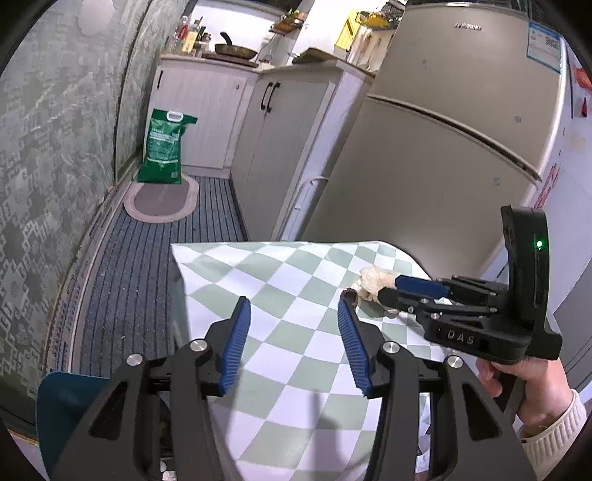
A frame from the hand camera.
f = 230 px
Question: What's the depth of the spot at (x=393, y=161) in this frame?
[a] 19.4 cm
[b] 10.4 cm
[c] 5.6 cm
[d] 36.2 cm
Answer: [d] 36.2 cm

Question: Depth-wise, which is further back, the spot at (x=425, y=259) or the spot at (x=482, y=275)?
[a] the spot at (x=482, y=275)
[b] the spot at (x=425, y=259)
Answer: [b] the spot at (x=425, y=259)

Question: what is distance of the spot at (x=210, y=300) to the camera
[a] 3.5 cm
[b] 14.9 cm
[c] 7.2 cm
[d] 1.7 cm
Answer: [b] 14.9 cm

Question: Which of the spot at (x=183, y=333) or the spot at (x=198, y=180) is the shorter distance from the camera?
[a] the spot at (x=198, y=180)
[b] the spot at (x=183, y=333)
Answer: [b] the spot at (x=183, y=333)

Question: From this vantage point, how far off is the spot at (x=367, y=429)?
[a] 18.9 cm
[b] 10.5 cm
Answer: [b] 10.5 cm

